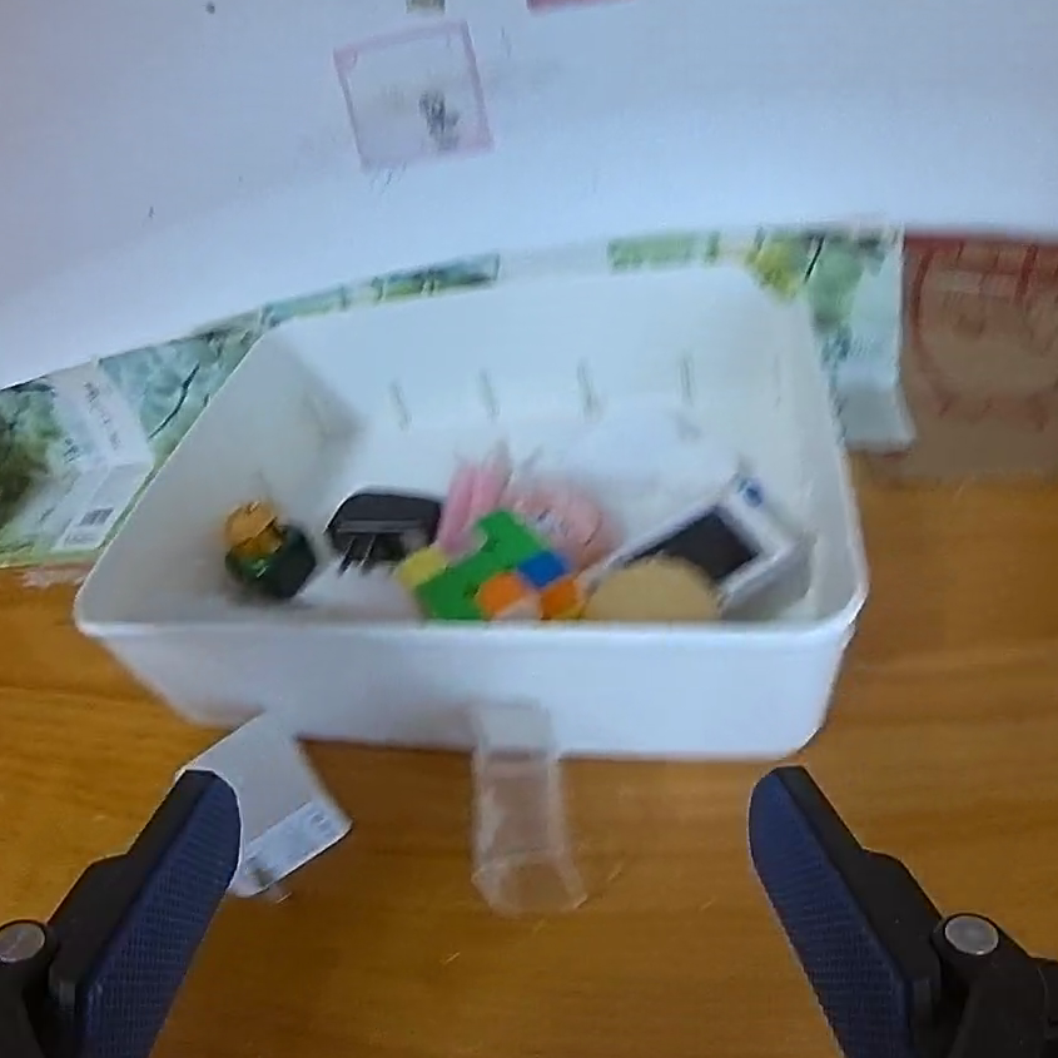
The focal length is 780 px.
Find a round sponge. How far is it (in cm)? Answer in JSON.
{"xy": [656, 595], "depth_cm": 29.1}
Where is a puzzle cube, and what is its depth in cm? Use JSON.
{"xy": [481, 570], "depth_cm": 30.2}
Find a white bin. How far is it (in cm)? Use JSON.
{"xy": [525, 676], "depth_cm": 25.3}
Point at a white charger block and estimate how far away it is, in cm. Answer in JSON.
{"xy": [274, 795], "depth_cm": 28.1}
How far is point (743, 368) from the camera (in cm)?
40.6
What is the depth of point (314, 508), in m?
0.456
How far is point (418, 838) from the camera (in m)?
0.289
